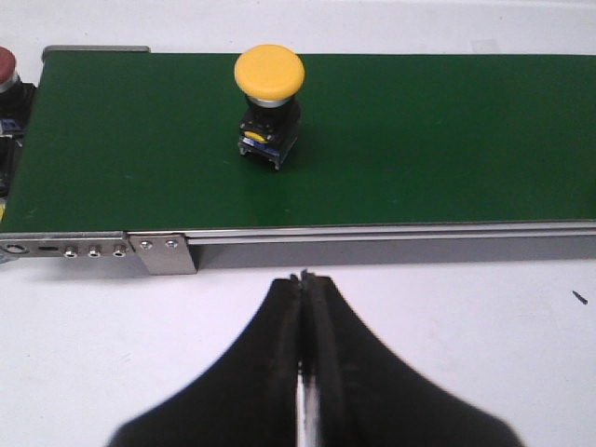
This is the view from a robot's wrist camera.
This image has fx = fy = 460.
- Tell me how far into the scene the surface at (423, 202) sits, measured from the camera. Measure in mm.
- It's 301 millimetres away.
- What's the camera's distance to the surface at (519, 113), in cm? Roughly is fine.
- The depth is 34 centimetres.
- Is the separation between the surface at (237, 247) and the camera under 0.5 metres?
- yes
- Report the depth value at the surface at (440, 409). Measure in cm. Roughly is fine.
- I'd estimate 6 centimetres.
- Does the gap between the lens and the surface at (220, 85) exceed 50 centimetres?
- no
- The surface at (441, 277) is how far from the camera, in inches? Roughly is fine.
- It's 14 inches away.
